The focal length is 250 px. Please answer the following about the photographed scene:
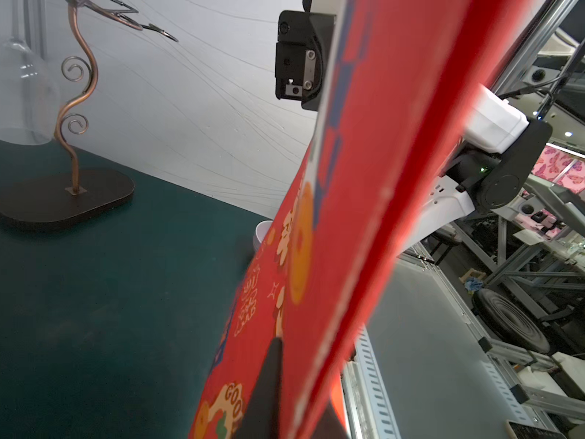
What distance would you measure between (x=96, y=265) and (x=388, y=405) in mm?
526

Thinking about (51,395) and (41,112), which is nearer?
(51,395)

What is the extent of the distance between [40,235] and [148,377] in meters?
0.28

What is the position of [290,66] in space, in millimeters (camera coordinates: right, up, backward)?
(-2, 128, -217)

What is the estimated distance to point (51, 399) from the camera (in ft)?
0.86

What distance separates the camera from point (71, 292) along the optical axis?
1.131 ft

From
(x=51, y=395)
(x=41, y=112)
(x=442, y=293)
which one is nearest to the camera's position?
(x=51, y=395)

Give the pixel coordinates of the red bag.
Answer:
(341,190)

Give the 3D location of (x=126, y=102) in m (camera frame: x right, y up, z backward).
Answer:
(-0.406, 0.268, -0.588)

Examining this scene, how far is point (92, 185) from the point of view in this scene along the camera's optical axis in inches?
19.32

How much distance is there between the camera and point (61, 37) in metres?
0.53

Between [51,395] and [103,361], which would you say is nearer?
[51,395]

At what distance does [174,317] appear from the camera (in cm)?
38.2

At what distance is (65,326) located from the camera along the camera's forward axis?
0.31 metres

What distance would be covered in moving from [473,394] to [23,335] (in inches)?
30.22

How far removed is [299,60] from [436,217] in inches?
13.66

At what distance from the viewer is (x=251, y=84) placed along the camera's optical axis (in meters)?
0.58

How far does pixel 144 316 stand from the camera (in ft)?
1.19
